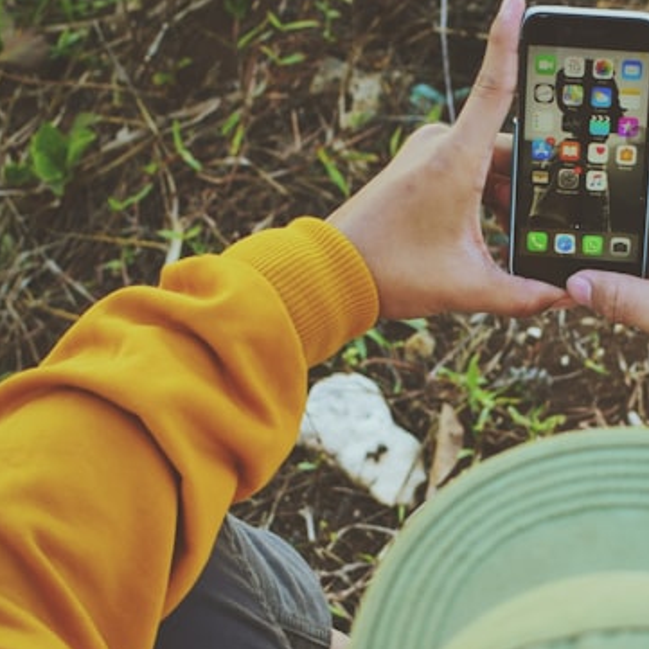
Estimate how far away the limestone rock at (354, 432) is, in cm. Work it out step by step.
Edge pixels: (308, 394), (425, 480)
True size ~ 9.0 cm
Size in the image = sqrt((425 - 308)**2 + (480 - 394)**2) = 145 px
Focal length ~ 2040 px
Distance from the camera = focal length * true size / size in the image = 2040 * 9.0 / 145 = 126.6 cm
